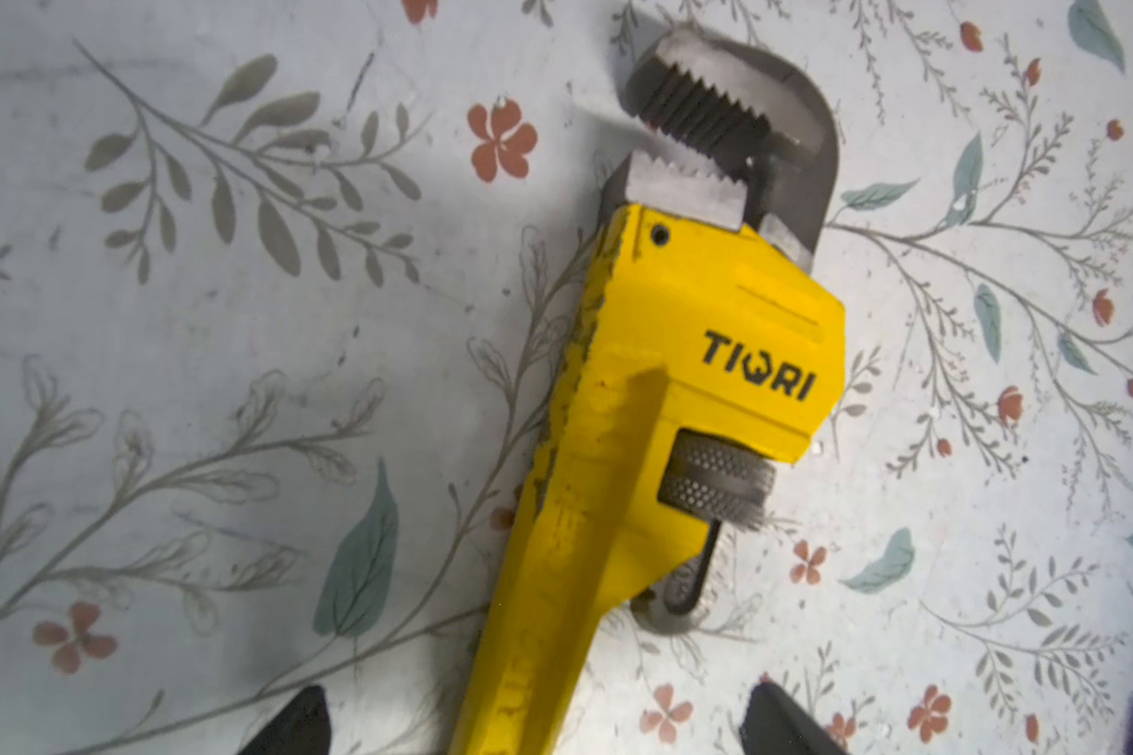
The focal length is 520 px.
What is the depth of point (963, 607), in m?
0.162
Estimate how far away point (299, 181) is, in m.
0.104
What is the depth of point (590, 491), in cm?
10.6
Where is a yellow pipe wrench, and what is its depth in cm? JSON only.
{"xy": [697, 388], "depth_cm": 10.8}
